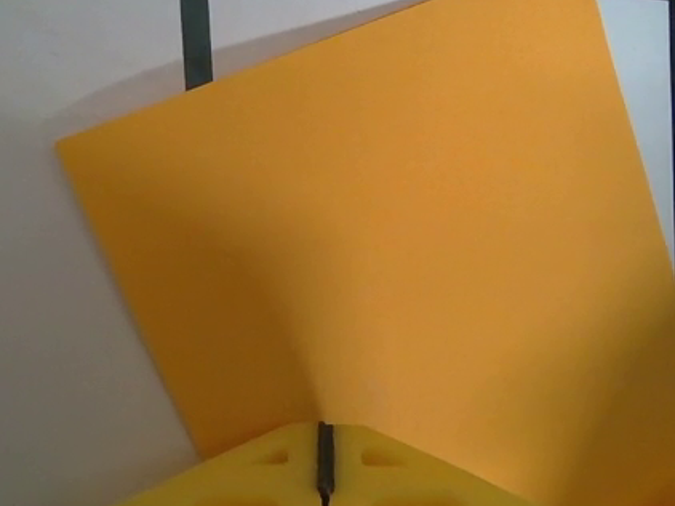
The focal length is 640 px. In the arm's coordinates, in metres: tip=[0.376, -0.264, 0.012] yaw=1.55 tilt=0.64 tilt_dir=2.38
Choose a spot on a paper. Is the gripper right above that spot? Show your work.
Paper: pixel (416, 223)
Spot straight below the gripper: (318, 451)
Gap right in the picture: about 0.016 m
Gap up in the picture: about 0.034 m
Picture right, in the arm's axes = (cos(yaw), sin(yaw)) = (cos(1.55), sin(1.55)) = (0.021, 1.000)
Picture up, in the arm's axes = (-sin(yaw), cos(yaw)) = (-1.000, 0.021)
Move = gap right * picture right + gap up * picture up = 0.016 * (0.021, 1.000) + 0.034 * (-1.000, 0.021) = (-0.034, 0.017) m
Target = tip + move = (0.376, -0.264) + (-0.034, 0.017) = (0.342, -0.247) m
Length of the move = sqrt((-0.034)^2 + 0.017^2) = 0.038 m
Lined up (within 0.02 m)? 0.038 >= 0.02, so no
